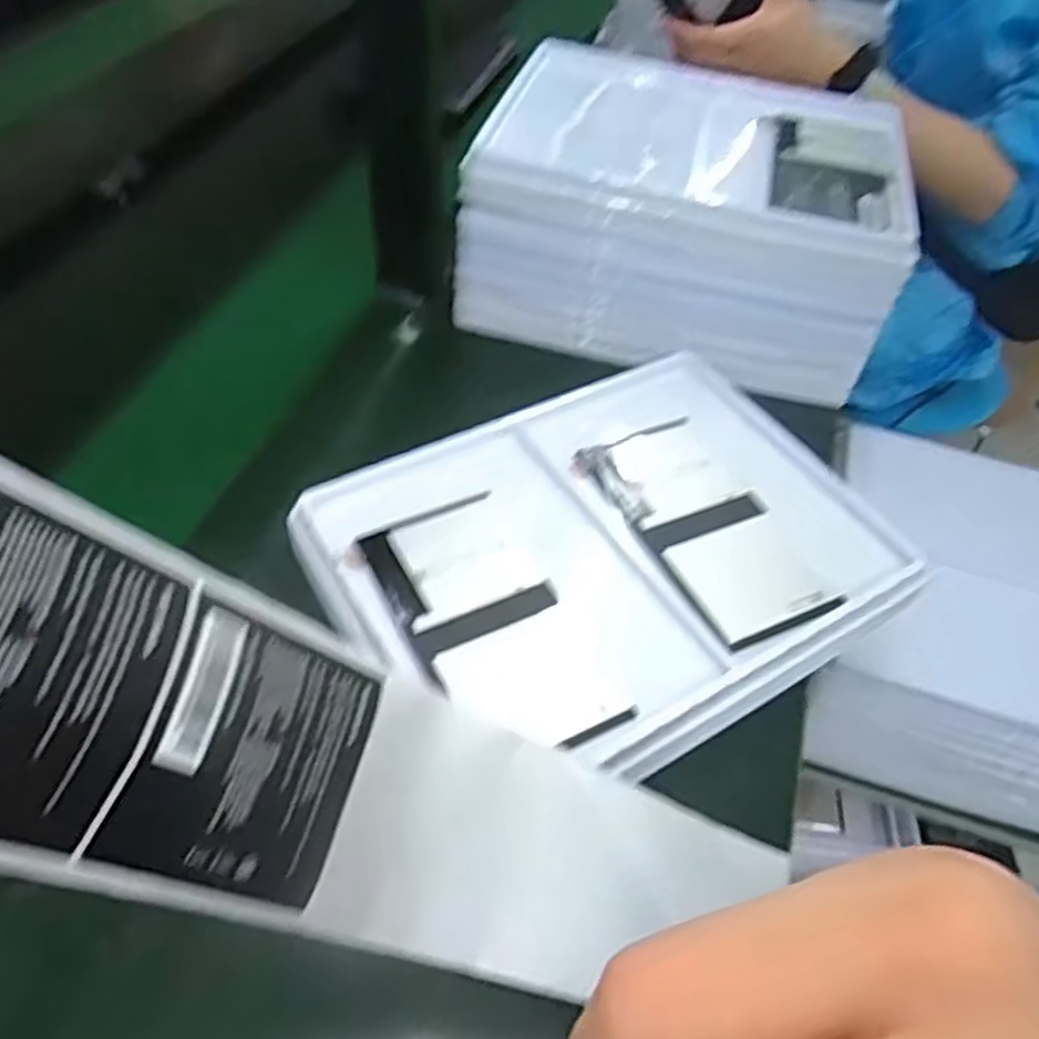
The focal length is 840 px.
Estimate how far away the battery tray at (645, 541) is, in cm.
51.6
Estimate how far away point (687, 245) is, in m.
0.631
